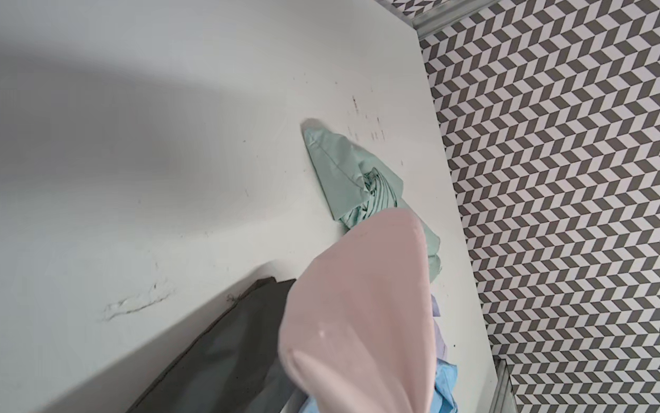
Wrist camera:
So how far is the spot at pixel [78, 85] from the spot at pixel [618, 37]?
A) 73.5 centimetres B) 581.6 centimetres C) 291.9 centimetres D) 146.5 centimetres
A
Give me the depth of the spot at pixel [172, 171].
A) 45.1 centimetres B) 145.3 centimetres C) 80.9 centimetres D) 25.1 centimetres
D
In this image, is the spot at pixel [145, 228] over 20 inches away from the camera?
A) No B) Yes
A
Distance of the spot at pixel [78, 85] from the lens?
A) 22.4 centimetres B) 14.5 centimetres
A
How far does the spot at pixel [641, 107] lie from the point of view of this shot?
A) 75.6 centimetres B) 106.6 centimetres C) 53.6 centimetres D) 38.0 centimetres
C
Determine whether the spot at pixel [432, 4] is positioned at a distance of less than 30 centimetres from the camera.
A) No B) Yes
A
